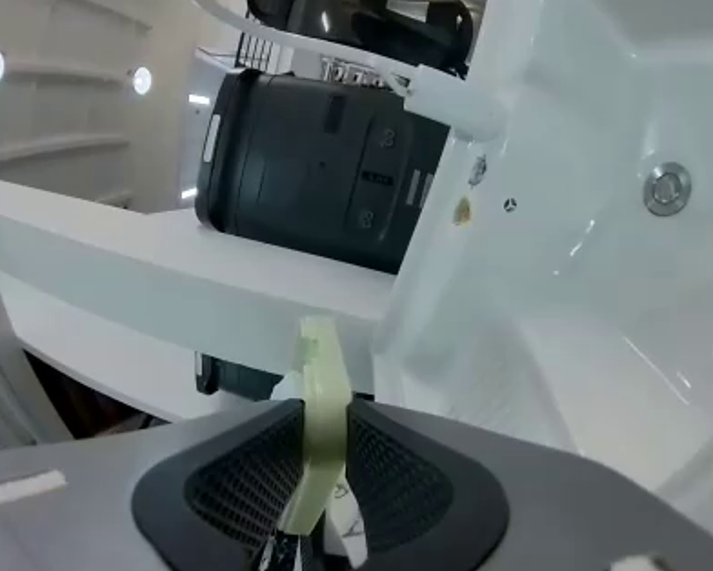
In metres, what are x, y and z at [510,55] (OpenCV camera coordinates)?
(0.186, -0.263, 0.243)

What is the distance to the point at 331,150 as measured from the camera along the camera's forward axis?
0.688m

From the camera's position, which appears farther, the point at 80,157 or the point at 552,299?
the point at 80,157

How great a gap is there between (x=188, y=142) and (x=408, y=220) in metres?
5.718

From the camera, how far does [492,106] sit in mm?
265

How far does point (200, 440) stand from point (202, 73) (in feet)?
20.975

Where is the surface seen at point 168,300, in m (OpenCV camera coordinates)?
(-0.395, 0.036, 0.505)

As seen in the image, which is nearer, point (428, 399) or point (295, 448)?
point (295, 448)

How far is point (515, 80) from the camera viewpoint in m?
0.246

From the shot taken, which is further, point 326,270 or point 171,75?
point 171,75

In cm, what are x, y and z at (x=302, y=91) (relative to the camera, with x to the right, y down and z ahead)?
(-14.0, -54.0, 65.8)

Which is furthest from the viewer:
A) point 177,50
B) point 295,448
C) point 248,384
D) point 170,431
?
point 177,50

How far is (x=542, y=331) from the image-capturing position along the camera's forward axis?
0.287m

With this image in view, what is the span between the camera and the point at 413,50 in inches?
33.99

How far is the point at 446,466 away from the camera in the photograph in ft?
0.217

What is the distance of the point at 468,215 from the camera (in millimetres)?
332

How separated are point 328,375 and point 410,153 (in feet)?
2.385

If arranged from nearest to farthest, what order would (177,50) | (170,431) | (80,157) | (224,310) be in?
(170,431) < (224,310) < (80,157) < (177,50)

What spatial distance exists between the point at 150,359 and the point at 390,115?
1592 millimetres

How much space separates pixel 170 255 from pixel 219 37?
19.833 feet

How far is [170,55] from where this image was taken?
3563 mm

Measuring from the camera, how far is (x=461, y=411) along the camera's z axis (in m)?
0.333

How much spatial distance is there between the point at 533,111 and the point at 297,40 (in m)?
0.270
